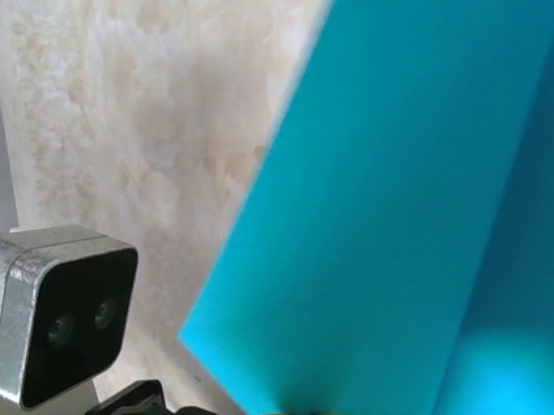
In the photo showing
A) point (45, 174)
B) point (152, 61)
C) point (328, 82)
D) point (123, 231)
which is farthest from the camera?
point (45, 174)

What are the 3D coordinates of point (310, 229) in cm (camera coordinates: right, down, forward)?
(0.6, 0.4, 8.8)

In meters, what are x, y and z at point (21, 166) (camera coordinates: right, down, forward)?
(-0.248, -0.039, 0.513)

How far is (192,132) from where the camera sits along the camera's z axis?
0.204 m

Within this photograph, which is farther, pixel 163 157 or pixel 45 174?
pixel 45 174

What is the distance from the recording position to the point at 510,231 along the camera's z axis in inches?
4.11

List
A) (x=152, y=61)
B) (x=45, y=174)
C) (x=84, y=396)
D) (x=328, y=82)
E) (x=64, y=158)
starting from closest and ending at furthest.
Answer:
(x=328, y=82) < (x=84, y=396) < (x=152, y=61) < (x=64, y=158) < (x=45, y=174)

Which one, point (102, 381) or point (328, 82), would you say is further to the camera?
point (102, 381)

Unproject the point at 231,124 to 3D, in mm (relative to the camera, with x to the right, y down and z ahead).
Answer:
(-15, -28, 179)

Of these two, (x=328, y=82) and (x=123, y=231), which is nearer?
(x=328, y=82)

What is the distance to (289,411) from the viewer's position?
97 mm

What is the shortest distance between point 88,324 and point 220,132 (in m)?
0.079

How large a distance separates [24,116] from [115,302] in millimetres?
368

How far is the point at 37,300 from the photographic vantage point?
127 mm

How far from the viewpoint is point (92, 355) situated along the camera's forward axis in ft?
0.507

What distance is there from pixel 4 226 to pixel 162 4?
0.504 metres

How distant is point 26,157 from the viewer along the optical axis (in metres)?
0.483

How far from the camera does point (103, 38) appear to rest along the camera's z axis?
272 mm

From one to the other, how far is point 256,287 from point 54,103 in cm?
32.8

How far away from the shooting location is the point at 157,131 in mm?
232

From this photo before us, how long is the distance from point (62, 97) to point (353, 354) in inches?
12.67

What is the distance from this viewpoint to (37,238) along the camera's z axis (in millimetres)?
144

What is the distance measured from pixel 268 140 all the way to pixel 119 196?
152 millimetres
